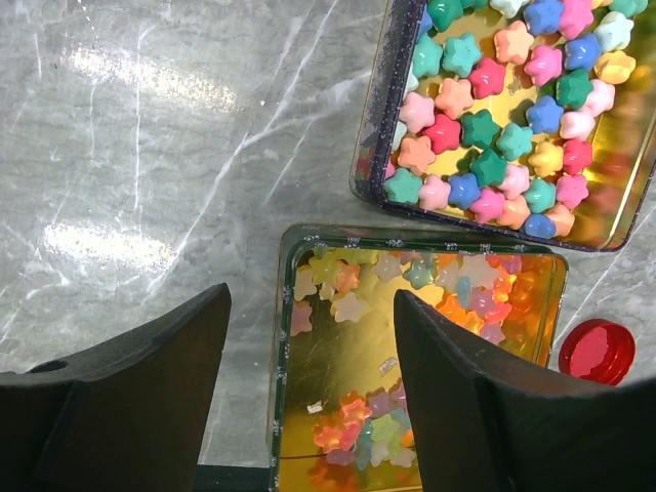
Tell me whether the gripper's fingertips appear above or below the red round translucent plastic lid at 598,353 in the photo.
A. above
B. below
A
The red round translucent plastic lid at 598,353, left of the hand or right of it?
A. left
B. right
B
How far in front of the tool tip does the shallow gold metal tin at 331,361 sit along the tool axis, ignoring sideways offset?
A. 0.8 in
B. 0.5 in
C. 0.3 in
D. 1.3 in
D
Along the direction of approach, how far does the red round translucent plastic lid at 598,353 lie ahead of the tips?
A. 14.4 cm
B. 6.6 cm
B
